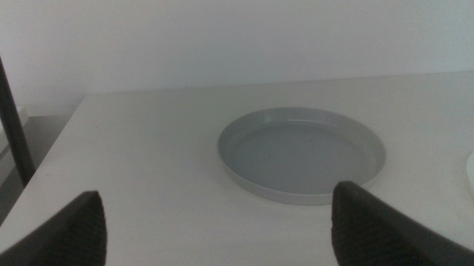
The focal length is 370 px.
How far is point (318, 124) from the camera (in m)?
0.498
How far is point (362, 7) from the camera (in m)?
0.582
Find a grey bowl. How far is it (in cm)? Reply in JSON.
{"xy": [295, 149], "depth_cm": 45.3}
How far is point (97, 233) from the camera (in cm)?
10.9
